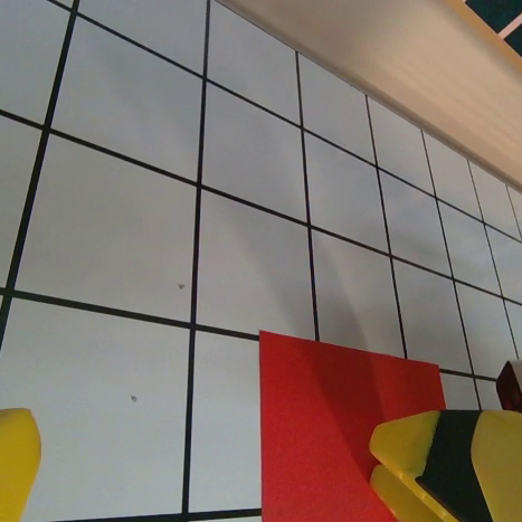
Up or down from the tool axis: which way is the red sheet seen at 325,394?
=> down
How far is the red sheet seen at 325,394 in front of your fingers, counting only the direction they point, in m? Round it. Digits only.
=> 0.17
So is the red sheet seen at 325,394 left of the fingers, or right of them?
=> right
